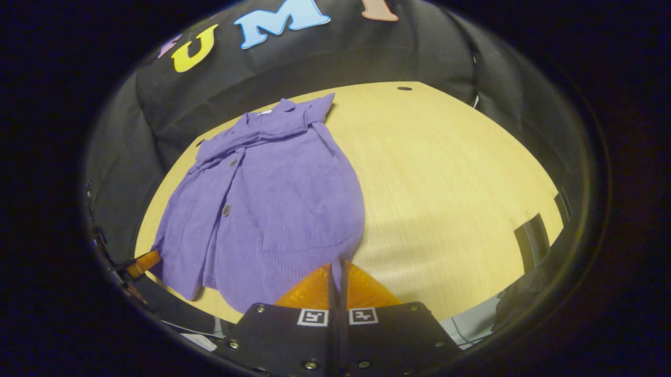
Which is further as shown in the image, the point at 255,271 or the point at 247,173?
the point at 247,173

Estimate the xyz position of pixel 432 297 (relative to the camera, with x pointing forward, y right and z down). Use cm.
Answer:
(10.7, 8.8, 10.9)

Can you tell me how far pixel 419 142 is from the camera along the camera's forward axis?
24.4 cm

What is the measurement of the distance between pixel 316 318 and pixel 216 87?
864 mm

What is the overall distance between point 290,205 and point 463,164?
255 millimetres

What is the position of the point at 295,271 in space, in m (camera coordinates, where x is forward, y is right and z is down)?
(0.147, -0.041, 0.089)

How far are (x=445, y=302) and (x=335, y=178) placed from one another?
0.21 m

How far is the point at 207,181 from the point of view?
282mm

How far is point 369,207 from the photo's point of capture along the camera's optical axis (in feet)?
0.61

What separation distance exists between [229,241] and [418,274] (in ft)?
0.73

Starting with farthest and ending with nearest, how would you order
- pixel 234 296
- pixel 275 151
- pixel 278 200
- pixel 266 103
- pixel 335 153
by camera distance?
pixel 266 103
pixel 275 151
pixel 335 153
pixel 278 200
pixel 234 296

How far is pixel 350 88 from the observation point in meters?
0.52

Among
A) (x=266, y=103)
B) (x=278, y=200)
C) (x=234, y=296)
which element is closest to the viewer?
(x=234, y=296)

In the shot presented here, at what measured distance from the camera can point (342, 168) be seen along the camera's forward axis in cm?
22.9

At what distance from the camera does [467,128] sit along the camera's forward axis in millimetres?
250

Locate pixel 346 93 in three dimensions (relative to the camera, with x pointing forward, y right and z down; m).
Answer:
(0.476, 0.034, -0.378)

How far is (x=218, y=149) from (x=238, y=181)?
168 millimetres

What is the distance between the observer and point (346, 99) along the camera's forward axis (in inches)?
17.27

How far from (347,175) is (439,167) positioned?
131 millimetres

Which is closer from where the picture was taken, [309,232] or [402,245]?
[402,245]

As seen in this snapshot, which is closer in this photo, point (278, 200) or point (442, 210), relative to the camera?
point (442, 210)

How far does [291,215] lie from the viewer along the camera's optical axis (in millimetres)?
195

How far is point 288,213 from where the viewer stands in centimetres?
19.8
